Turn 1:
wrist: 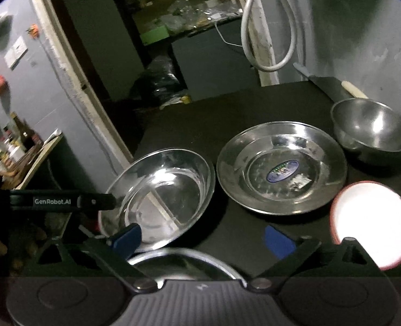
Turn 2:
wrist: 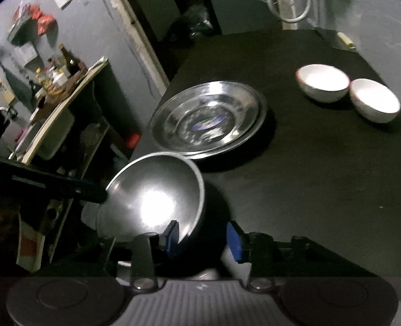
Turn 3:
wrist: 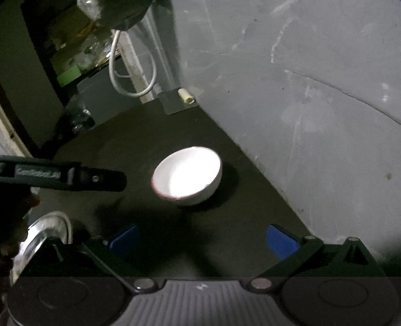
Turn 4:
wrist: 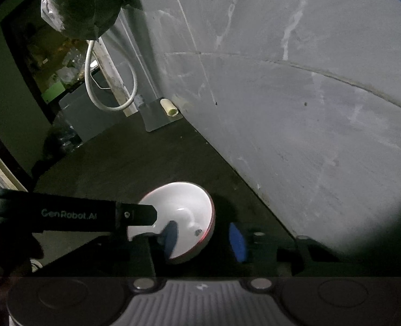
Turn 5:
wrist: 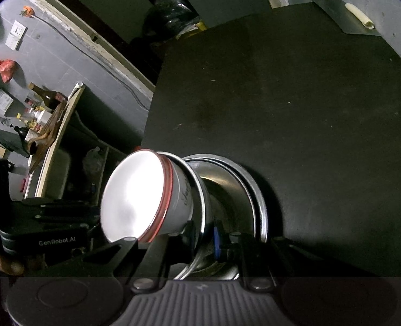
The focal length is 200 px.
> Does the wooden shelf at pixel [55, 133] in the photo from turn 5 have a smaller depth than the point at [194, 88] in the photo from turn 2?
no
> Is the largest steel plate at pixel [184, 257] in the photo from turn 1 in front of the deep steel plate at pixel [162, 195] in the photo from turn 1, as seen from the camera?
yes
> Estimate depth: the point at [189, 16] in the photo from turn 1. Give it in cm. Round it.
144
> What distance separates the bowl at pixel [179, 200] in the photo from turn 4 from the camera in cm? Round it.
19
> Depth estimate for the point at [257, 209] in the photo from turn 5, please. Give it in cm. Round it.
17
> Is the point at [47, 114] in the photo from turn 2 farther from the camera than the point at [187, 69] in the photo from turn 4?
yes
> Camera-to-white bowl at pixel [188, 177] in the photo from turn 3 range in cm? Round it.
25
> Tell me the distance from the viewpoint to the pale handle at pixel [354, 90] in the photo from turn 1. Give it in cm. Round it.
30
